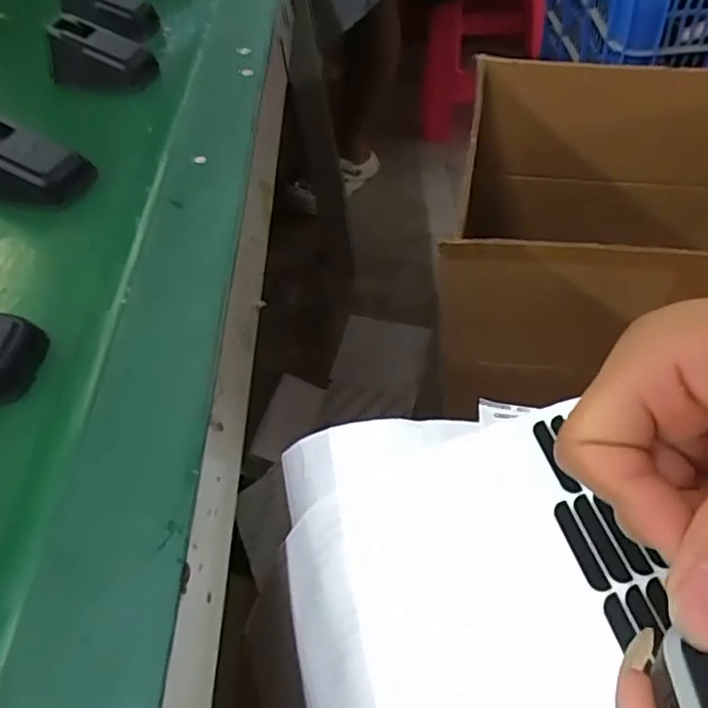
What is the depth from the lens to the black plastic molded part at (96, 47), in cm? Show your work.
Opposite edges: (49, 47), (159, 67)
True size across the line of sight ≈ 8.4 cm
Apparent size = sqrt((159 - 49)^2 + (67 - 47)^2) = 112 px
Focal length ≈ 600 px
Depth = focal length * true size / apparent size = 600 * 8.4 / 112 = 45.0 cm
